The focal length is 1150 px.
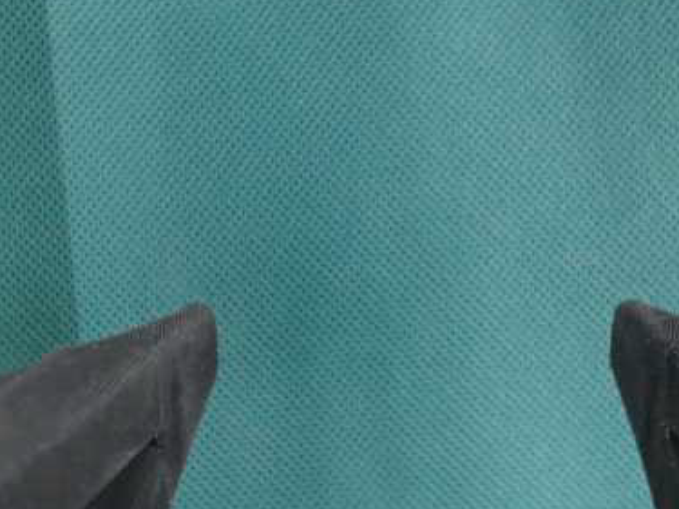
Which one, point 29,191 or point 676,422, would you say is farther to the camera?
point 29,191

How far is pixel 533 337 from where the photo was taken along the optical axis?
0.21m

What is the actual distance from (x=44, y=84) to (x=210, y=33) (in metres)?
0.03

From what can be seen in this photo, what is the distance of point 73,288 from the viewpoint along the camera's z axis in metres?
0.21

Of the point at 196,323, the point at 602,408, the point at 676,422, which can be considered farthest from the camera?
the point at 602,408

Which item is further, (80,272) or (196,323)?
(80,272)

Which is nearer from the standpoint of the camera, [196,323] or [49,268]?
[196,323]

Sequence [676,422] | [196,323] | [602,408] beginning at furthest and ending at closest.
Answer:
[602,408] > [196,323] > [676,422]

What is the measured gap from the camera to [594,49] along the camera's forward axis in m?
0.21

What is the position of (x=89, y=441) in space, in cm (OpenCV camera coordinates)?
(-2.5, 1.9, 11.7)

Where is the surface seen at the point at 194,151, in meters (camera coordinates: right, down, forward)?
(-0.026, -0.019, 0.210)

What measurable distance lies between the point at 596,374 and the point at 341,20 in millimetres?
79

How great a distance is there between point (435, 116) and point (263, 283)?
0.04m

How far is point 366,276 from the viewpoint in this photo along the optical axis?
0.684 feet

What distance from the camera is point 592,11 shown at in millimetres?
208

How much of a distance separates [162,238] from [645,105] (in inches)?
3.56

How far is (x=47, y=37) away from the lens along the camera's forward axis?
0.21 metres

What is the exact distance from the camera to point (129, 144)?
0.689ft

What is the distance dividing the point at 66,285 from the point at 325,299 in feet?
0.15

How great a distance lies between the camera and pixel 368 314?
0.21 metres

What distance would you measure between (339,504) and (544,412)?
41 millimetres

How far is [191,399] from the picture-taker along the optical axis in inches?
6.15

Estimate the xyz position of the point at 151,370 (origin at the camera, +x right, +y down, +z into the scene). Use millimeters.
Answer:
(-22, 14, 137)
